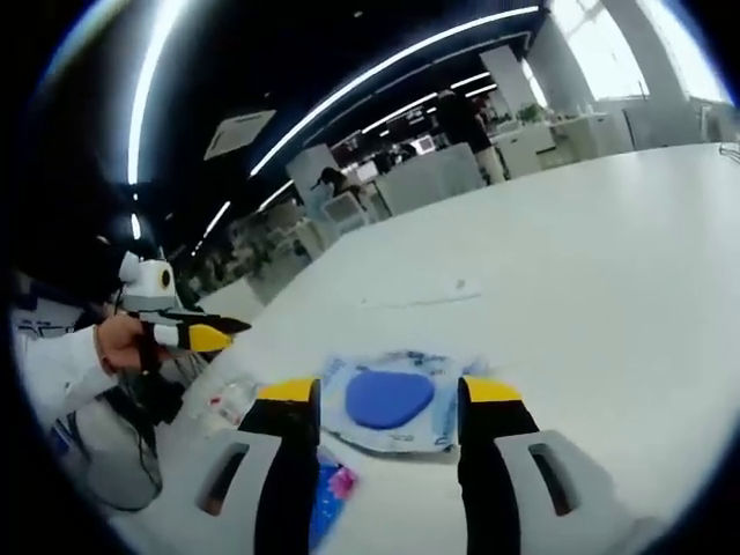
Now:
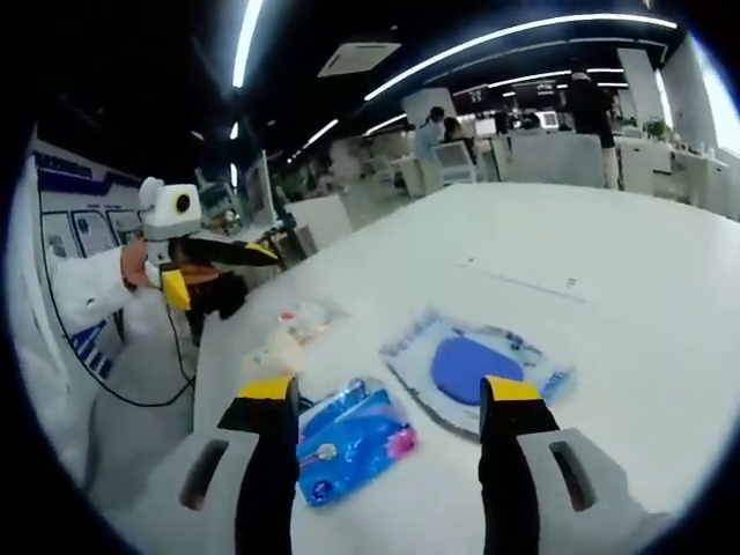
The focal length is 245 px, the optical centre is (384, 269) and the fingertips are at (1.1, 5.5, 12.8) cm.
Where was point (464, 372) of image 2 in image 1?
[378, 401]
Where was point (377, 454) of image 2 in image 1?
[325, 499]
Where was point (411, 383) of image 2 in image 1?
[332, 427]
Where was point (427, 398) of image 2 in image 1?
[350, 435]
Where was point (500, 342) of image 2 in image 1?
[403, 363]
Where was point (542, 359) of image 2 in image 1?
[448, 362]
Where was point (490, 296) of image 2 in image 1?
[387, 326]
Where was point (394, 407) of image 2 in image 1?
[322, 453]
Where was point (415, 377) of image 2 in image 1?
[334, 421]
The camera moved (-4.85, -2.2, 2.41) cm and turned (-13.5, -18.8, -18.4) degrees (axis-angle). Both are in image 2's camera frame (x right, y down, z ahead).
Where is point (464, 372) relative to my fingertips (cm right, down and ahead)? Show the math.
Same point in image 1: (378, 401)
Lens distortion: too large to triangulate
Estimated depth ≈ 23.3 cm
Right of the camera ≈ 8.5 cm
Down from the camera ≈ 11.0 cm
Offset = (right, down, depth) - fingertips = (8.5, 11.0, 23.3) - (1.1, 5.5, 12.8) = (7.4, 5.5, 10.5) cm
Between the fingers? no
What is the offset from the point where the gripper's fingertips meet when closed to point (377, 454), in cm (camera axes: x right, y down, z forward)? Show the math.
Same point in image 1: (325, 499)
Lens distortion: too large to triangulate
Estimated depth ≈ 17.8 cm
Right of the camera ≈ -0.6 cm
Down from the camera ≈ 17.1 cm
Offset = (right, down, depth) - fingertips = (-0.6, 17.1, 17.8) - (1.1, 5.5, 12.8) = (-1.7, 11.6, 5.0) cm
Between the fingers? no
